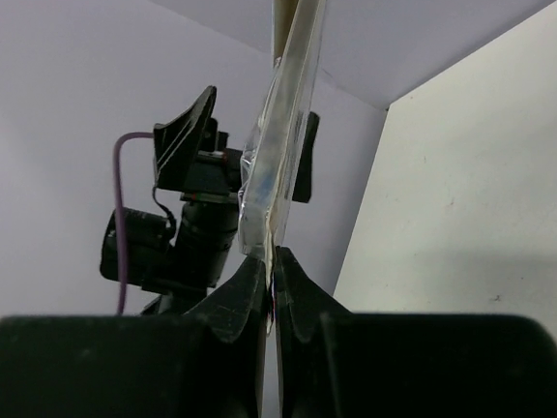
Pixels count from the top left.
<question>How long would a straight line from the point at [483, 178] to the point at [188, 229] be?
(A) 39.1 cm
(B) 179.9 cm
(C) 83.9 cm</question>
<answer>A</answer>
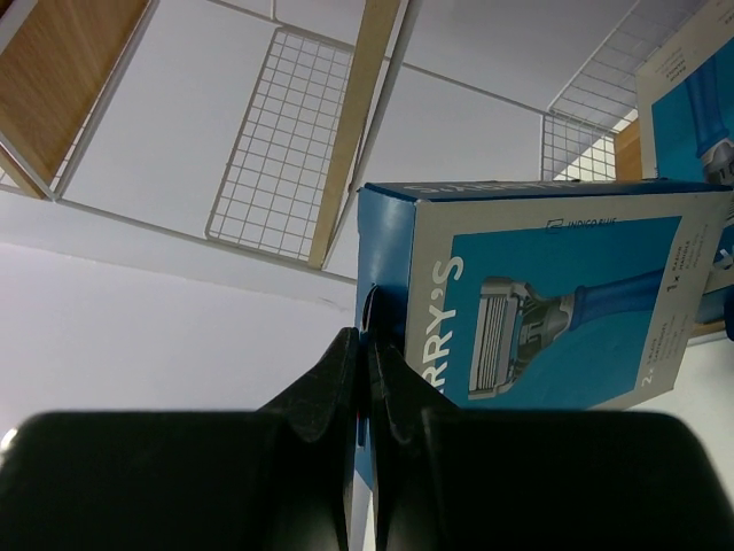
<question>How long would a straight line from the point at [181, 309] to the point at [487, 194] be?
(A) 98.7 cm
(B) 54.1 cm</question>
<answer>A</answer>
